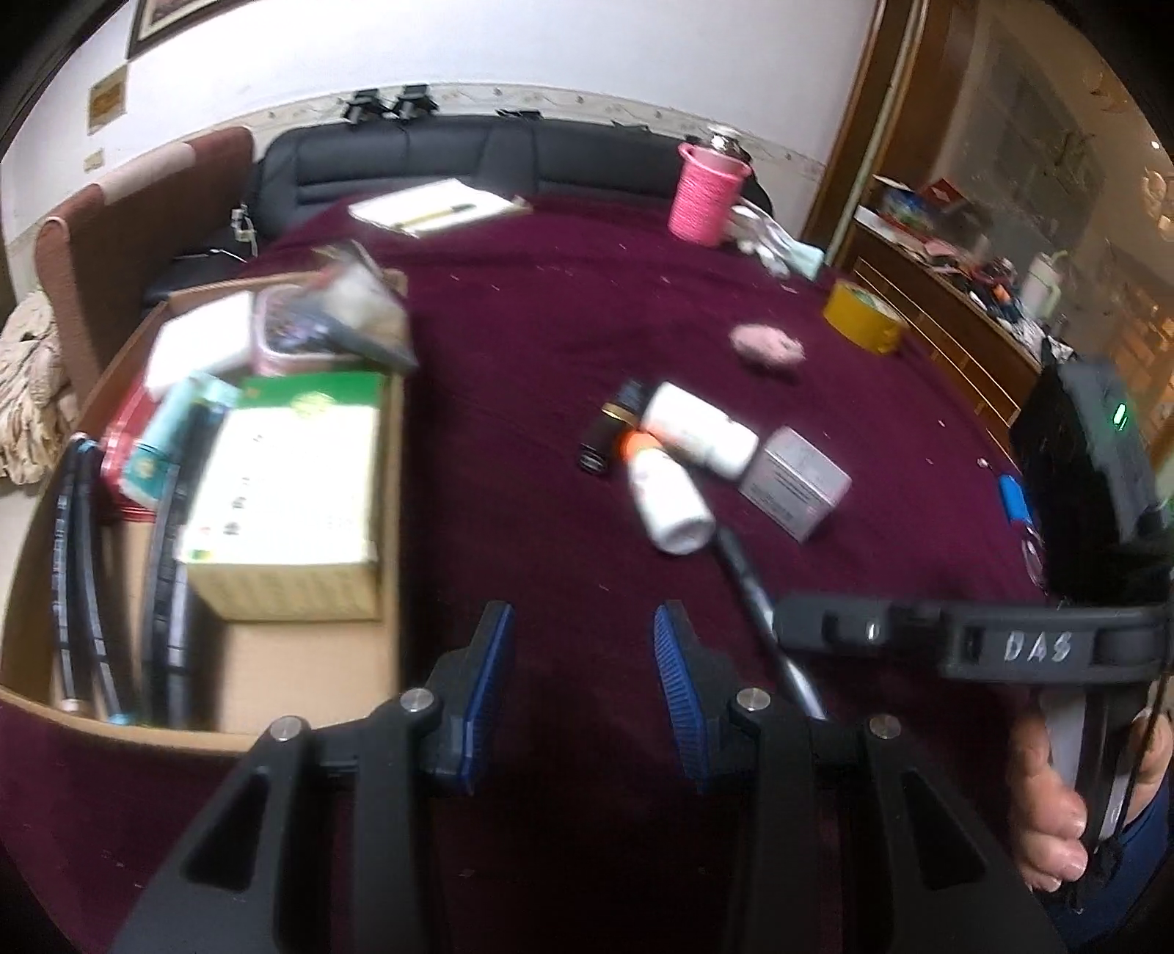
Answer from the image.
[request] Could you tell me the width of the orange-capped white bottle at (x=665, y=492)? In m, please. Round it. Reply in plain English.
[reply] About 0.03 m, judging by the image.
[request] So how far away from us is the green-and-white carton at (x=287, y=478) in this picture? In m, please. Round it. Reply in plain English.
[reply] Roughly 0.14 m from the viewpoint.
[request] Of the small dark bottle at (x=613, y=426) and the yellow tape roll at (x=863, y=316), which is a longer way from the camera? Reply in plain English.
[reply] The yellow tape roll, I'd say.
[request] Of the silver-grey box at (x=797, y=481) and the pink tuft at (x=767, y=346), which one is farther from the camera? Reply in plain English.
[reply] The pink tuft is more distant.
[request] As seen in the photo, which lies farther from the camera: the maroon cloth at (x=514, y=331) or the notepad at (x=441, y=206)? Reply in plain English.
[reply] It would be the notepad.
